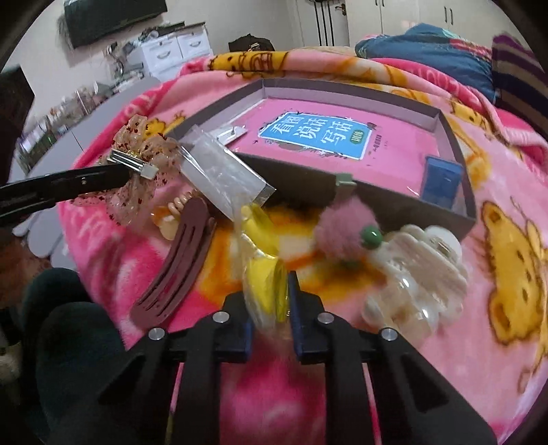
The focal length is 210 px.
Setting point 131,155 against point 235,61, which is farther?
point 235,61

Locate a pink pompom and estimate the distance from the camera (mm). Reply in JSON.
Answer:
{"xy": [342, 229], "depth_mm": 112}

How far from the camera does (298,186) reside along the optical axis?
5.95 inches

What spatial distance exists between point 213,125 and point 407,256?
27.8 cm

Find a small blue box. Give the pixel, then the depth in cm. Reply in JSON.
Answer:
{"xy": [442, 185], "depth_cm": 11.3}

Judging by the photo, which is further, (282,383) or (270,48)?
(270,48)

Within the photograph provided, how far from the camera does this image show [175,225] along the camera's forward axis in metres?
0.17

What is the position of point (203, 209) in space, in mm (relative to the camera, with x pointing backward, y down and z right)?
(-151, -12, -52)

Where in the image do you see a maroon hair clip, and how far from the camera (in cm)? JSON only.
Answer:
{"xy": [178, 260], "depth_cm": 14.5}

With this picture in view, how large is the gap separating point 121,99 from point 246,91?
40.34 inches

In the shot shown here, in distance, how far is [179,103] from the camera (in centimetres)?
39.3

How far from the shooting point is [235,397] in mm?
93

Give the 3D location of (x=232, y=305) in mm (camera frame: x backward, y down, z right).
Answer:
(-90, 36, -18)

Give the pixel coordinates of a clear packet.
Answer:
(223, 170)

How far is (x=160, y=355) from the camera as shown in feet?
0.18

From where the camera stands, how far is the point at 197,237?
149 millimetres

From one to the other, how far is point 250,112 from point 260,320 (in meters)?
0.30

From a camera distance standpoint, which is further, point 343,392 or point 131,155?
point 131,155

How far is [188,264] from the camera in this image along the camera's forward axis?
0.471 ft

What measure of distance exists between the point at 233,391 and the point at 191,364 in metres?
0.07

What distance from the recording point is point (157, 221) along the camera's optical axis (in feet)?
0.52
